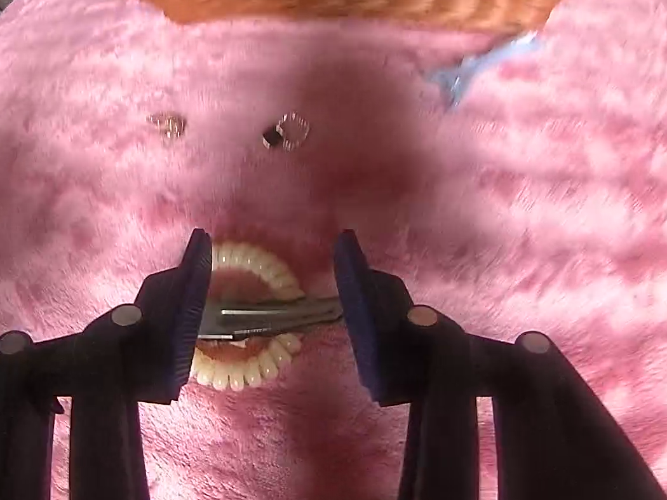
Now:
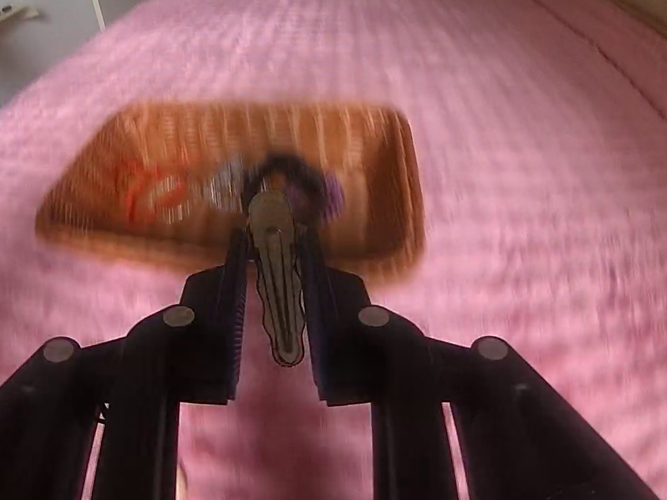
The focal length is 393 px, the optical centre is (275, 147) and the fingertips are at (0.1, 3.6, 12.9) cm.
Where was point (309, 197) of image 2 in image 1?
out of view
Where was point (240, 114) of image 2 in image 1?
out of view
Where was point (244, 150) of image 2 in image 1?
out of view
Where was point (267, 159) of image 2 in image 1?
out of view
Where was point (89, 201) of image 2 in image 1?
out of view
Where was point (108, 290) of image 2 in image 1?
[189, 51]
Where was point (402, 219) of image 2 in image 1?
out of view
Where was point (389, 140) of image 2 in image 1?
out of view
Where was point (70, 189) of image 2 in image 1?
out of view
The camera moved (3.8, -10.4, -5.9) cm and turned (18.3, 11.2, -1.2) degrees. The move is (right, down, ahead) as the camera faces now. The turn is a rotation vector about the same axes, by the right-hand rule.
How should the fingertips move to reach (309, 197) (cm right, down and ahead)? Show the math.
Same point in image 1: out of view, so can't triangulate
Depth by eye ≈ 29.9 cm
Right of the camera = (x - centre x) × depth / focal length = (309 - 275) × 29.9 / 393 = 2.6 cm
Down from the camera = (y - centre y) × depth / focal length = (197 - 147) × 29.9 / 393 = 3.8 cm
Offset = (right, down, depth) - fingertips = (2.6, 3.8, 29.9) - (0.1, 3.6, 12.9) = (2.5, 0.2, 17.0) cm
Between the fingers? no
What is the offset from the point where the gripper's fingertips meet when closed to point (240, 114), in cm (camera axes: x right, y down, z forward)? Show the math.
Same point in image 1: out of view, so can't triangulate
Depth by eye ≈ 38.1 cm
Right of the camera = (x - centre x) × depth / focal length = (240 - 275) × 38.1 / 393 = -3.4 cm
Down from the camera = (y - centre y) × depth / focal length = (114 - 147) × 38.1 / 393 = -3.2 cm
Offset = (right, down, depth) - fingertips = (-3.4, -3.2, 38.1) - (0.1, 3.6, 12.9) = (-3.5, -6.8, 25.2) cm
Between the fingers? no
